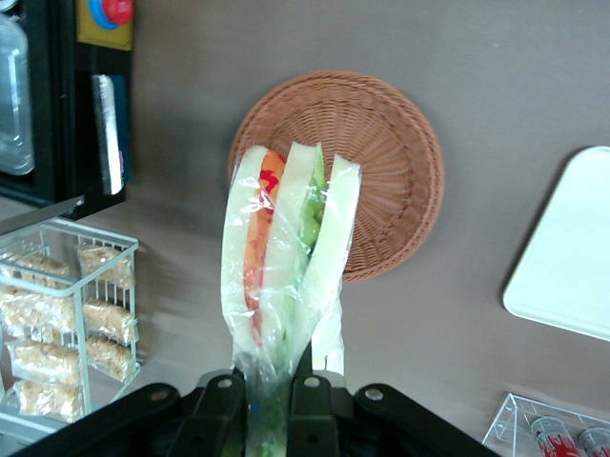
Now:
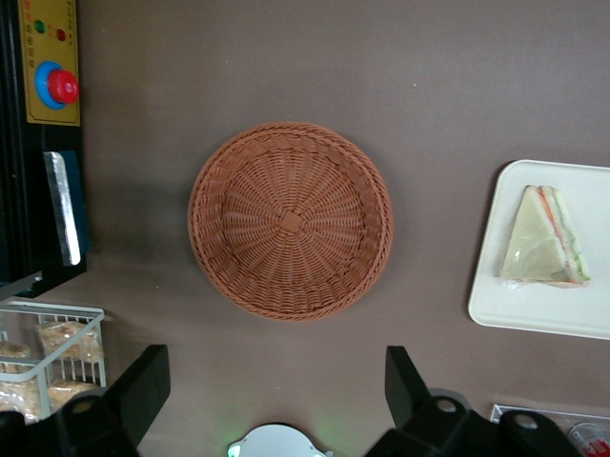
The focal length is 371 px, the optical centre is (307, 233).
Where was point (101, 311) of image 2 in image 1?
[136, 241]
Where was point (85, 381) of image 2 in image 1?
[116, 304]
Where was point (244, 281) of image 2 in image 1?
hidden
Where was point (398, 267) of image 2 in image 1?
[438, 242]
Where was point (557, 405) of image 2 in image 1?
[575, 405]
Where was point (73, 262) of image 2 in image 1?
[113, 191]
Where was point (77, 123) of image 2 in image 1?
[128, 47]
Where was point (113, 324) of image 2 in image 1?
[146, 255]
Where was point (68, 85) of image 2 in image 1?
[122, 3]
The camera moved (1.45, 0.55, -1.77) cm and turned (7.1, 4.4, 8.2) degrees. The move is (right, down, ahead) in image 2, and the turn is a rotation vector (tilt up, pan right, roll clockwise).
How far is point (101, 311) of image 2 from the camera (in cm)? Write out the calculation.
Match in image 1: (136, 241)
Lens distortion: small
Corrected for the turn = (136, 241) rotated by (-7.1, -4.4, -8.2) degrees = (104, 316)
Disparity in y = 316 - 311 = 5 px, too small to triangulate
Estimated depth ~ 64.5 cm
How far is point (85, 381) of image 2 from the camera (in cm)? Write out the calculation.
Match in image 1: (116, 304)
Lens distortion: small
Corrected for the turn = (116, 304) rotated by (-7.1, -4.4, -8.2) degrees = (87, 389)
Disparity in y = 389 - 381 = 8 px, too small to triangulate
Estimated depth ~ 67.2 cm
